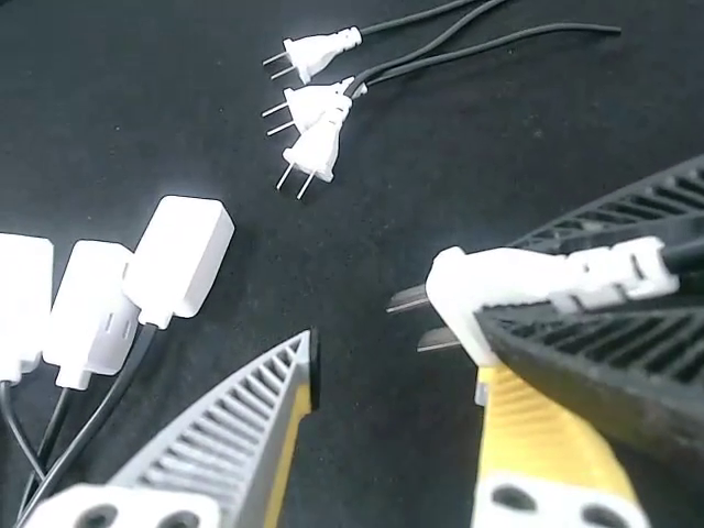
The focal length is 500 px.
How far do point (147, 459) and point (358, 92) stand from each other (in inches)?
8.30

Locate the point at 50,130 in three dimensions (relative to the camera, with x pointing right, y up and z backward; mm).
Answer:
(-166, 73, -287)

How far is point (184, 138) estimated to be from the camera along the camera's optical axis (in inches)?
10.49

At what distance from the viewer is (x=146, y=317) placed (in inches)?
7.90

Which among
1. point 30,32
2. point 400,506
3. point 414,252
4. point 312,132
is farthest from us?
point 30,32

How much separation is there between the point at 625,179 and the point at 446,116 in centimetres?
8.4

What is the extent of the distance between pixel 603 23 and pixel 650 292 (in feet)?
0.726

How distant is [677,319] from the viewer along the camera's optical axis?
81mm

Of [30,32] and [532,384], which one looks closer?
[532,384]

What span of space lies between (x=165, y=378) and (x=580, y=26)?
26.1 centimetres

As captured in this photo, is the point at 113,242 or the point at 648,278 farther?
the point at 113,242

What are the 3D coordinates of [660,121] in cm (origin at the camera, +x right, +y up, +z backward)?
(14.3, 6.1, -22.5)

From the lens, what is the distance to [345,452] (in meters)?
0.178

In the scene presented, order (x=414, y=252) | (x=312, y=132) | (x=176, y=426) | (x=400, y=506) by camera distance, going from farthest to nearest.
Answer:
(x=312, y=132) > (x=414, y=252) > (x=400, y=506) > (x=176, y=426)

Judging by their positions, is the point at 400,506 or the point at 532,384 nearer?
the point at 532,384

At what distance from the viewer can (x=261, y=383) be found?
10.7 cm

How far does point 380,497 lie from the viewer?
16.9 cm

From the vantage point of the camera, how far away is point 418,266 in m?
0.208

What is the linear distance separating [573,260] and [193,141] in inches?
8.41

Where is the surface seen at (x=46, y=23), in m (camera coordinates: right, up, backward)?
(-0.200, 0.159, -0.341)

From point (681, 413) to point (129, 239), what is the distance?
8.96 inches

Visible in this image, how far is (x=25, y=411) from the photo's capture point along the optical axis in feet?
0.668

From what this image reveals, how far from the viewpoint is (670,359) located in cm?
7.8
